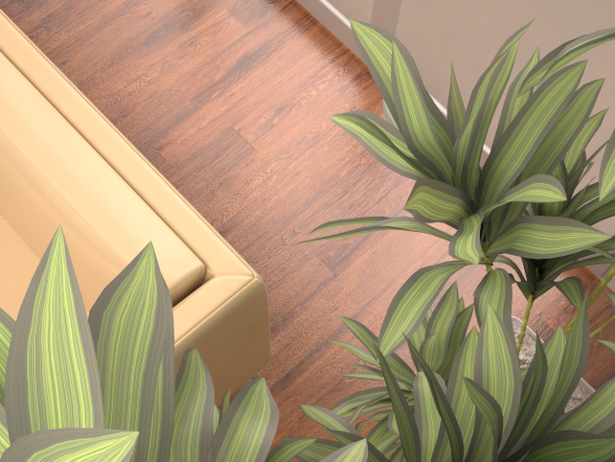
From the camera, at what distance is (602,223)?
248 centimetres

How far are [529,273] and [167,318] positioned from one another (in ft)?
3.94

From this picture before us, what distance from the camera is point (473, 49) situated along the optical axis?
8.08 ft

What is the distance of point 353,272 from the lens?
2.66 meters

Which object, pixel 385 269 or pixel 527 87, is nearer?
pixel 527 87

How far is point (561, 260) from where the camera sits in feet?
5.65

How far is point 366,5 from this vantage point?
276 cm

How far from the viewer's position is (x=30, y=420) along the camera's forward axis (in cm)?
58

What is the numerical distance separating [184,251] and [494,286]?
69cm

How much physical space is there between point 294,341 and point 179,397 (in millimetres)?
1643

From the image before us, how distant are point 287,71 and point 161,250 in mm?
1360

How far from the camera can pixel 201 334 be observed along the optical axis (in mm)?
1750

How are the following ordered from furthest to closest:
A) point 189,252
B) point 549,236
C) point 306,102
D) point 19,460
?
point 306,102
point 189,252
point 549,236
point 19,460

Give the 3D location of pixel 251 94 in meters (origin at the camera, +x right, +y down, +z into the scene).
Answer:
(-0.19, -0.46, 2.93)

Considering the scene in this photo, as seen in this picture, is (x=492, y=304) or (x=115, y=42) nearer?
(x=492, y=304)

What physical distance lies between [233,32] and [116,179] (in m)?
1.33

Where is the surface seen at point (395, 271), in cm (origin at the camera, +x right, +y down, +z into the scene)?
(28, 13, 266)

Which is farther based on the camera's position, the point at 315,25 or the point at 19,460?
the point at 315,25

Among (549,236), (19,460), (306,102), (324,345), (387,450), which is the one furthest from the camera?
(306,102)

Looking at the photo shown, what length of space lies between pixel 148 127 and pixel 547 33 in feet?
4.35

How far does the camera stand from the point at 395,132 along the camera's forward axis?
1.36 metres

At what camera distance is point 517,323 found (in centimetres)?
230

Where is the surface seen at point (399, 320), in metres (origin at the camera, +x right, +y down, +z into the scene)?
(0.14, 0.14, 1.30)
